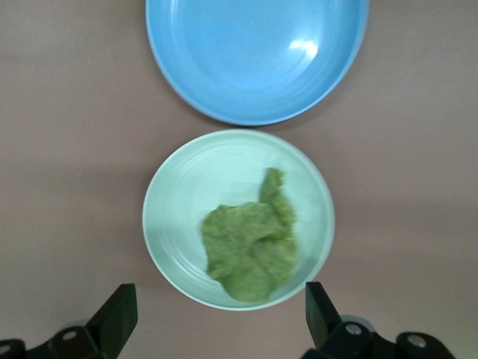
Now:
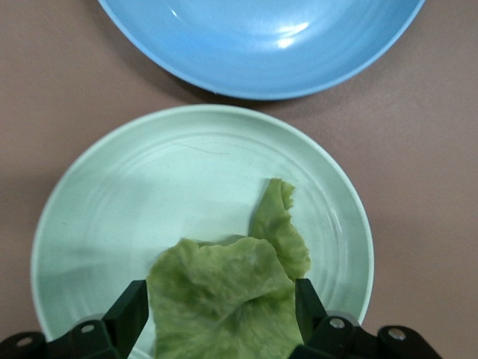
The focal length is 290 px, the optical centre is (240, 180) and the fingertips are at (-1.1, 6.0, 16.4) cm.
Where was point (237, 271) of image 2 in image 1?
[251, 222]
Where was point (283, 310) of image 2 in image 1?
[280, 244]
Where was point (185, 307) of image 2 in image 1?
[223, 243]
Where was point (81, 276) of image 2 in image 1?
[165, 227]
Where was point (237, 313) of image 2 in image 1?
[253, 246]
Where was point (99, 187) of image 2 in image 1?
[172, 177]
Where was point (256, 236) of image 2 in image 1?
[262, 201]
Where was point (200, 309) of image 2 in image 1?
[231, 244]
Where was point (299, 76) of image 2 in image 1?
[283, 106]
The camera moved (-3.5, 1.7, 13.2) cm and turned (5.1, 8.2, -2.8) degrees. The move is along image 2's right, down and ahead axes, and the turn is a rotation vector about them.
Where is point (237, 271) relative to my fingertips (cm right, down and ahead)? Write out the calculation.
Match in image 1: (251, 222)
Lens distortion: small
With the camera's turn undone = (251, 222) rotated by (-5.1, -8.2, 2.8) degrees = (206, 249)
Parallax in x = 206 - 237 = -31 px
Pixels from centre = 206 - 240 = -34 px
Depth = (focal length * move right - pixels from centre * move ahead) / parallax = (290 * (-3.5) - (-34) * 13.2) / (-31) = (-1015 - (-448.8)) / (-31) = -566.2 / (-31) = 18.3 cm
Right of the camera = (x - centre x) * depth / focal length = (237 - 240) * 18.3 / 290 = -0.2 cm
Down from the camera = (y - centre y) * depth / focal length = (271 - 180) * 18.3 / 290 = 5.7 cm
From the fingertips = (right, down, depth) - fingertips = (-0.2, 5.7, 18.3) - (-1.1, 6.0, 16.4) = (0.9, -0.3, 1.9) cm
Between the fingers? no
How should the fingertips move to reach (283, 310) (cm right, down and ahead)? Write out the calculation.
Match in image 1: (280, 244)
Lens distortion: small
With the camera's turn undone = (280, 244) rotated by (-5.1, -8.2, 2.8) degrees = (235, 272)
Parallax in x = 235 - 283 = -48 px
Pixels from centre = 235 - 240 = -5 px
Depth = (focal length * move right - pixels from centre * move ahead) / parallax = (290 * (-3.5) - (-5) * 13.2) / (-48) = (-1015 - (-66)) / (-48) = -949 / (-48) = 19.8 cm
Right of the camera = (x - centre x) * depth / focal length = (283 - 240) * 19.8 / 290 = 2.9 cm
Down from the camera = (y - centre y) * depth / focal length = (310 - 180) * 19.8 / 290 = 8.9 cm
From the fingertips = (right, down, depth) - fingertips = (2.9, 8.9, 19.8) - (-1.1, 6.0, 16.4) = (4.0, 2.9, 3.4) cm
Between the fingers? no
